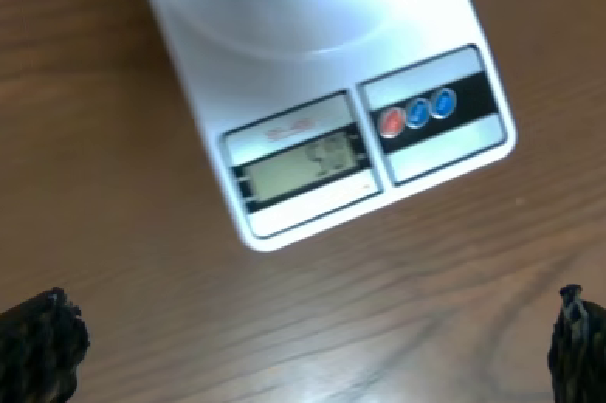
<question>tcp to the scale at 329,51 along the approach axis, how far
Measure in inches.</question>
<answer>6.4 in in the pointing direction.</answer>
